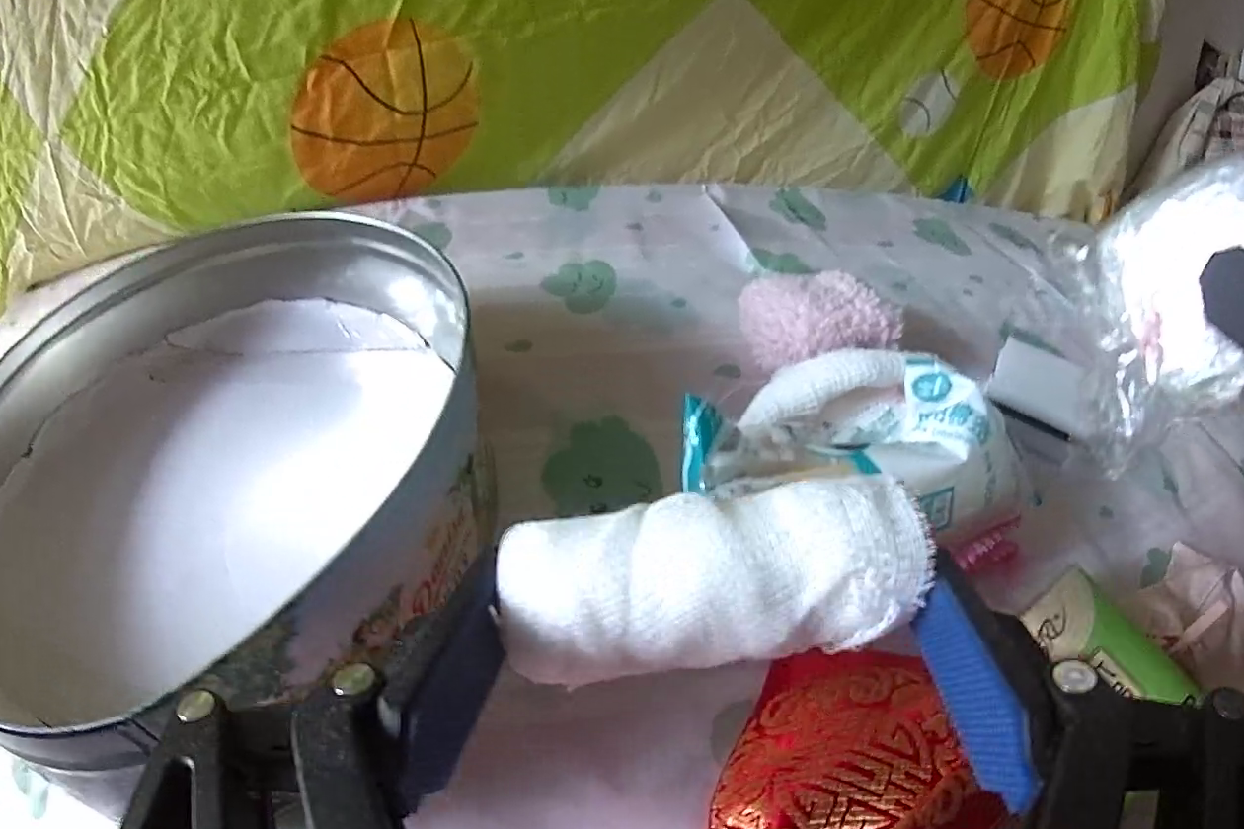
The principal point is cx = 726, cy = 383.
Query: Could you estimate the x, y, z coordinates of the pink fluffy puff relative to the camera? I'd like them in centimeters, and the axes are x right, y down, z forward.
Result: (3.5, -3.5, 26.4)
